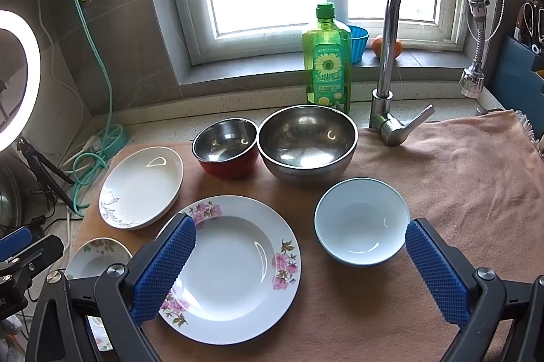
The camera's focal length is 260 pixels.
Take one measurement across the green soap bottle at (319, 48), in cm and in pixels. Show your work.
Actual size ≈ 8.7 cm
Edge pixels: (302, 48), (351, 48)
Size in pixels = 351 − 302 = 49 px
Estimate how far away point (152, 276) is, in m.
0.070
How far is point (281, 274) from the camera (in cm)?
26.2
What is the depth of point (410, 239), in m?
0.103
